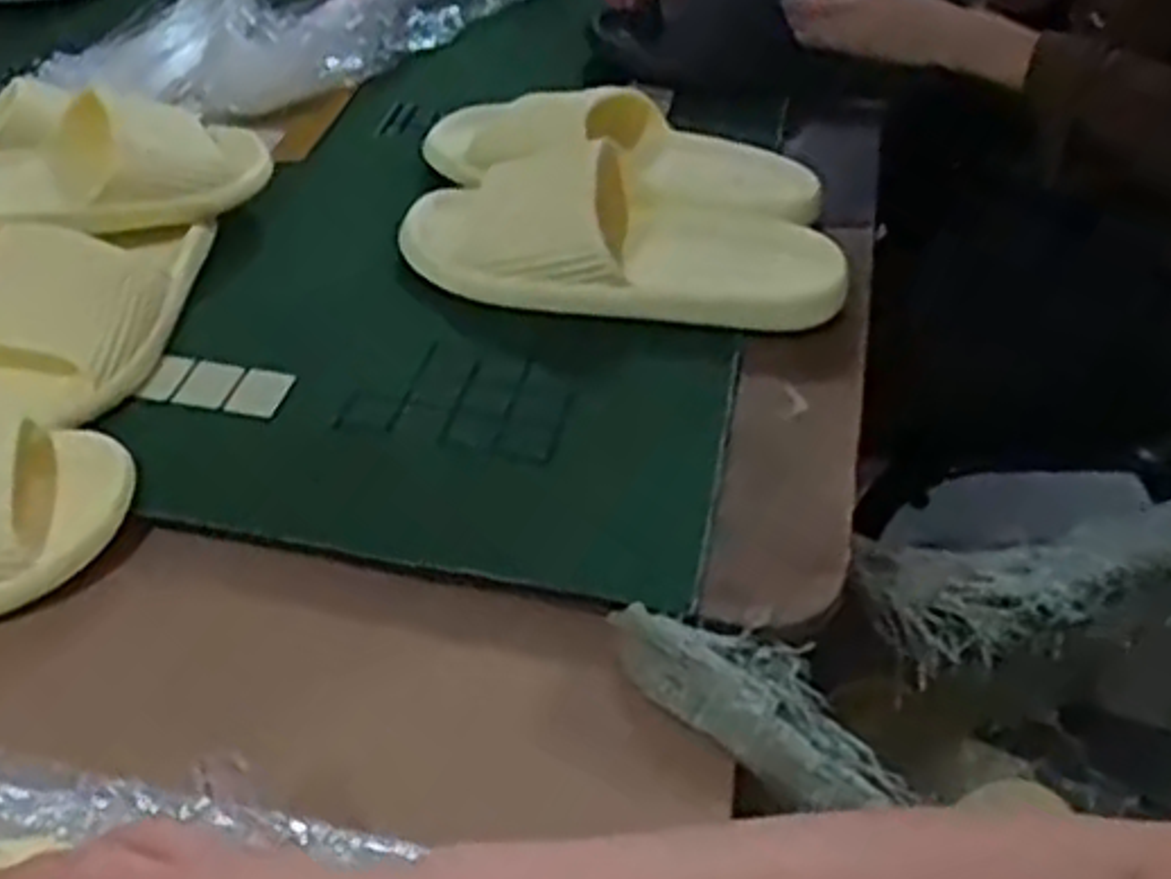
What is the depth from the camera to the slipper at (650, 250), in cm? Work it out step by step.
Edges: (400, 224), (847, 265)
True size across the view ~ 27.4 cm
Apparent size = sqrt((847 - 400)**2 + (265 - 224)**2) = 449 px
Focal length ~ 1290 px
Distance from the camera = focal length * true size / apparent size = 1290 * 27.4 / 449 = 78.7 cm
